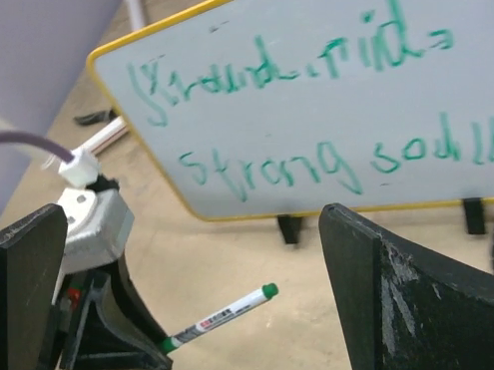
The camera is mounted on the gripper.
### tcp to the marker along the approach axis, how far
In centimeters, please.
Around 5.6 cm

### Would the gripper still be short of the yellow-framed rectangular whiteboard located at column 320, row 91 after advancing 30 cm in the direction it points? Reply YES or NO.
NO

### Lateral shift needed to align the end effector with the marker (centimeters)?
Right 3.3 cm

### Left/right offset of the yellow-framed rectangular whiteboard with respect to the end effector (centimeters)?
Right 8.9 cm

